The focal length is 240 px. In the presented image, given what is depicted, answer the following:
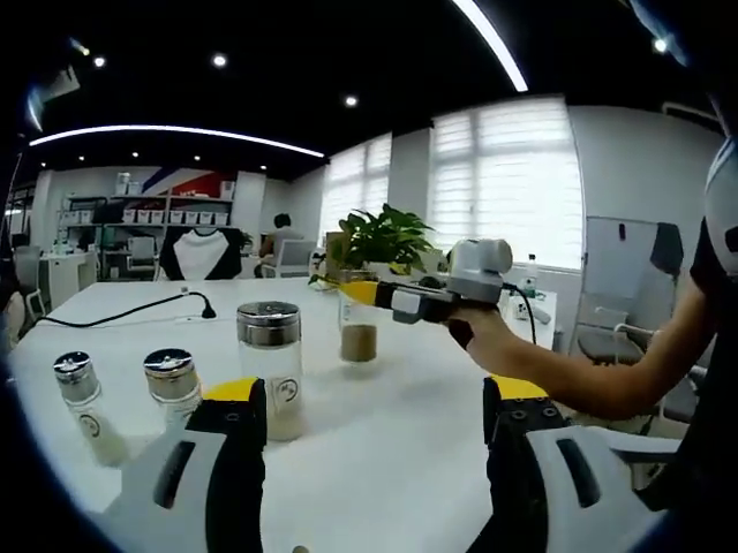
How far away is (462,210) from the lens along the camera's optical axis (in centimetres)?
238.4

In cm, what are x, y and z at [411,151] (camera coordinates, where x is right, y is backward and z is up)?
(44.2, -281.2, 158.4)

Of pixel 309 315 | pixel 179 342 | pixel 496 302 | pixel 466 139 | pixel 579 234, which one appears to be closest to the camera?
pixel 496 302

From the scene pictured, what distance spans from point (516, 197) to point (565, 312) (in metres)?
1.16

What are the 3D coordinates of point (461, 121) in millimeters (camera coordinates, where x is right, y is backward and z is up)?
(990, -2284, 1781)

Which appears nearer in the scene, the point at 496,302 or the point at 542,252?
the point at 496,302

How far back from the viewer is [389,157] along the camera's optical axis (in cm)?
311.9

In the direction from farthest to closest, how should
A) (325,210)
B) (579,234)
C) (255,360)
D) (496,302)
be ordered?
(325,210) > (579,234) > (496,302) > (255,360)

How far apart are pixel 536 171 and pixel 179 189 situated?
230.58 inches

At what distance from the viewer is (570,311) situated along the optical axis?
5.156 feet

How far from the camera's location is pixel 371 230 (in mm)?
925

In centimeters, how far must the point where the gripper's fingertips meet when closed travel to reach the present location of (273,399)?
10.1

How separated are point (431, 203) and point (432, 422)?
2.68 m

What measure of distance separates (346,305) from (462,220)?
92.94 inches

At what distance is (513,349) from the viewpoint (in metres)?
0.23

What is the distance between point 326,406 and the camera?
0.24 metres

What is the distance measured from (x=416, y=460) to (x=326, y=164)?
4781mm

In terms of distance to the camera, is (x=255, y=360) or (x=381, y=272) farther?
(x=381, y=272)

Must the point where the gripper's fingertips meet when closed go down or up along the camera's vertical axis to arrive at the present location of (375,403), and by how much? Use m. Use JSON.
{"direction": "down", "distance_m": 0.100}

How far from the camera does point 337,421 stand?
0.21 metres

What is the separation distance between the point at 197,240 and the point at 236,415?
1276 mm

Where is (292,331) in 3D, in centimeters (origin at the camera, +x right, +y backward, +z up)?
(-6.4, -17.3, -4.3)

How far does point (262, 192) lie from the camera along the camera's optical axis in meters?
4.71

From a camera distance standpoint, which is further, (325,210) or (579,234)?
(325,210)

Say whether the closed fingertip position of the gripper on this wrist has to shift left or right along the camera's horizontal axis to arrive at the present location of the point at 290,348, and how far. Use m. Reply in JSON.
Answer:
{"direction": "left", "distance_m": 0.064}

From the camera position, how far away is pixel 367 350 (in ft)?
1.01

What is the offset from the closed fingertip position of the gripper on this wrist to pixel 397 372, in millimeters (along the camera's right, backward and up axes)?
(33, -212, -94)
